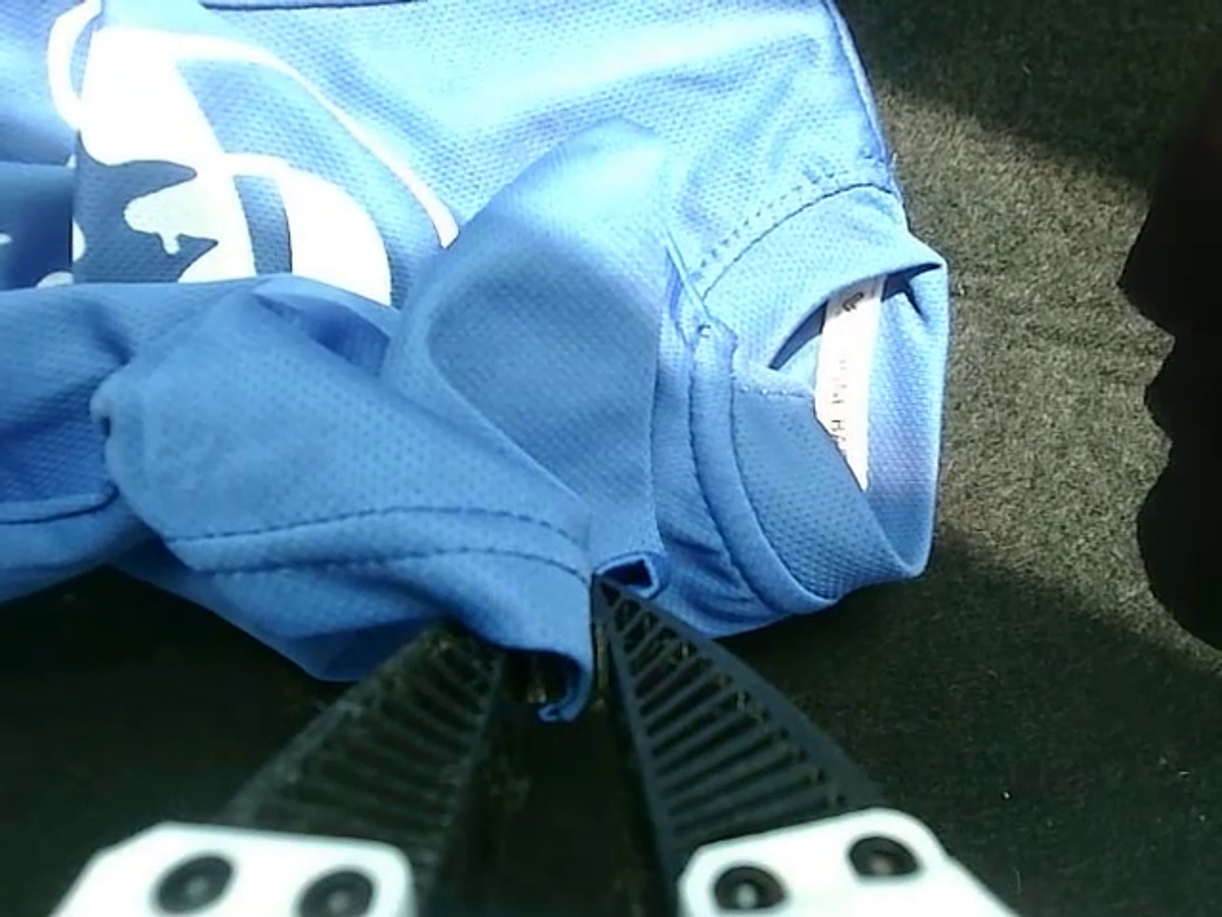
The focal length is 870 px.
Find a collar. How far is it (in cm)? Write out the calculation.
Location: (842, 384)
Edge pixels: (782, 612), (818, 185)
Size in the image = √((818 − 782)² + (612 − 185)²) = 429 px
Physical size ≈ 8.0 cm
Depth = focal length × physical size ÷ size in the image = 870 × 8.0 ÷ 429 = 16.2 cm
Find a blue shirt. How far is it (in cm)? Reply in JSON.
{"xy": [476, 363], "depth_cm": 13.7}
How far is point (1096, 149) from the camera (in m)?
0.189
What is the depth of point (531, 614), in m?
0.116
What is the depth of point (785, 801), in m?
0.087
